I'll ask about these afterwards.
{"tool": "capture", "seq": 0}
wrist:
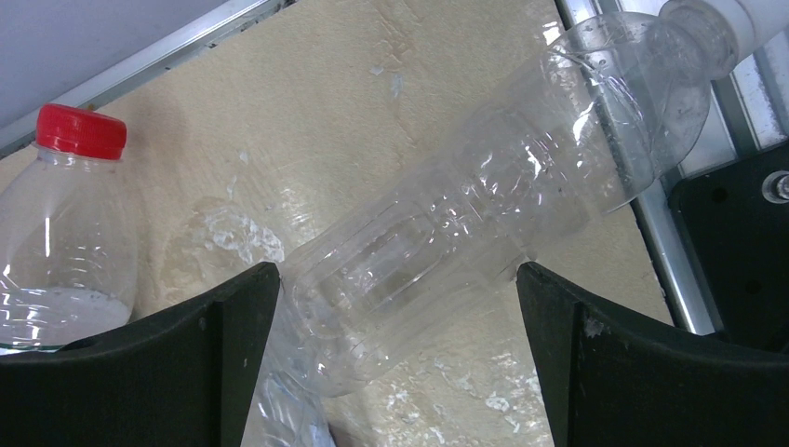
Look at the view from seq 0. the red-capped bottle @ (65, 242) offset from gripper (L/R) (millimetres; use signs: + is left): 152
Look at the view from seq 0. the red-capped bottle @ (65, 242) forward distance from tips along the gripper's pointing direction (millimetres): 27
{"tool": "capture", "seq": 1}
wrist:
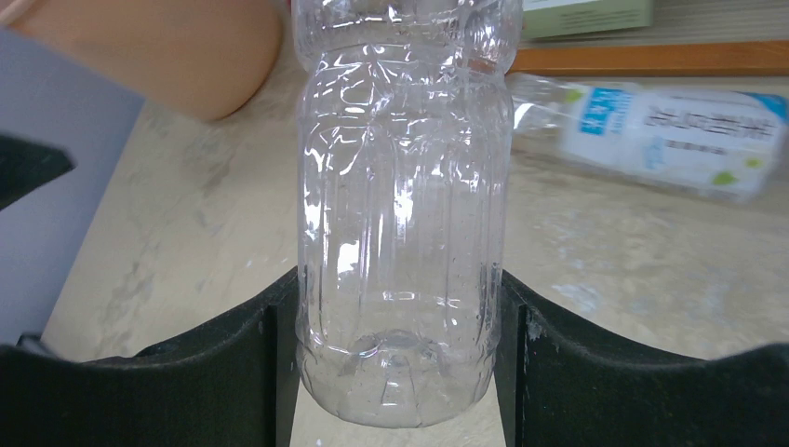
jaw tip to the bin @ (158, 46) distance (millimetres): 450
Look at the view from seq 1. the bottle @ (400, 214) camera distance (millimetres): 107
